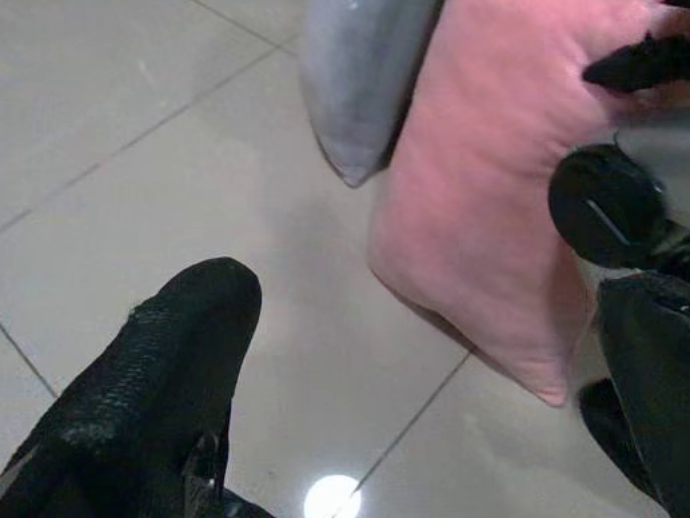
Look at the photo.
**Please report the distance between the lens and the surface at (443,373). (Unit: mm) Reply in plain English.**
In camera coordinates, the surface at (443,373) has a depth of 639 millimetres.

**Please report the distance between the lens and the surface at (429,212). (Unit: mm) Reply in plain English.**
In camera coordinates, the surface at (429,212) has a depth of 552 millimetres.

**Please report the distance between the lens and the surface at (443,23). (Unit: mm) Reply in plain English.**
In camera coordinates, the surface at (443,23) has a depth of 480 millimetres.

